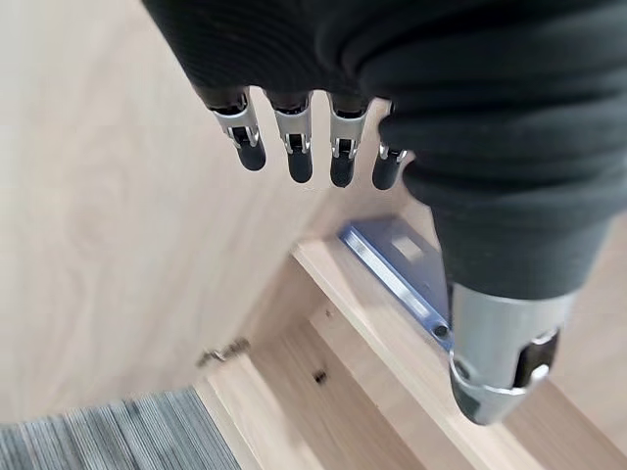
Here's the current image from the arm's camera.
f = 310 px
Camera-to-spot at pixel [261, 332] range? 23.4 in
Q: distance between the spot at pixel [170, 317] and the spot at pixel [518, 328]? 17.4 in
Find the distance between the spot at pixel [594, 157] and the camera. 1.9 in
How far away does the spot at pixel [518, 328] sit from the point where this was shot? 2.8 in
